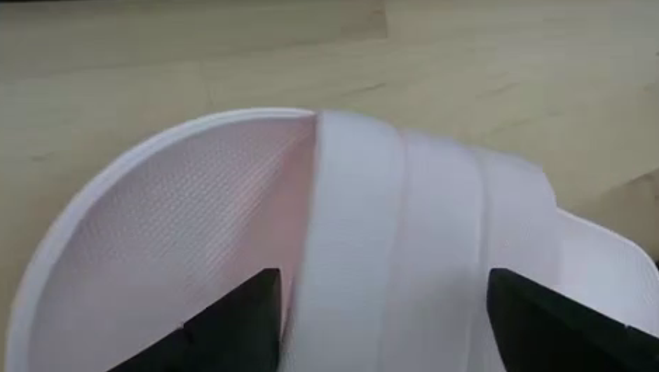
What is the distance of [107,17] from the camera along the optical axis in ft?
0.420

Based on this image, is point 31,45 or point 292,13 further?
point 292,13

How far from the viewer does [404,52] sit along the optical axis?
17.8 centimetres

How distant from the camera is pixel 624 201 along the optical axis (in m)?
0.246

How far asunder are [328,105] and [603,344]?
0.114m

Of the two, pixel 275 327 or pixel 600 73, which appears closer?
pixel 275 327

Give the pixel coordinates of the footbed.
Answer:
[174,229]

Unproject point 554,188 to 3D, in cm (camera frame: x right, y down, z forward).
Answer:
(11.0, 0.1, 21.7)

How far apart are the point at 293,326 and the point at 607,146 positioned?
0.220 m

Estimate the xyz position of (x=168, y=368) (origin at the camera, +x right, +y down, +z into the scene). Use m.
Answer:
(-0.022, 0.025, 0.061)

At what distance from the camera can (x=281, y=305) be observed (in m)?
0.100

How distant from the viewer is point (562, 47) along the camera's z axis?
8.94 inches

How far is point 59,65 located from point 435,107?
0.425ft

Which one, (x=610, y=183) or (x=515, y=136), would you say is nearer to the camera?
(x=515, y=136)

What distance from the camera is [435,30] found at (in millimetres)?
187

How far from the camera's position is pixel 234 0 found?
146 millimetres

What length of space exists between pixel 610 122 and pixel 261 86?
0.656 feet

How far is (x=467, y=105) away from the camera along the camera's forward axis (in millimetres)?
193
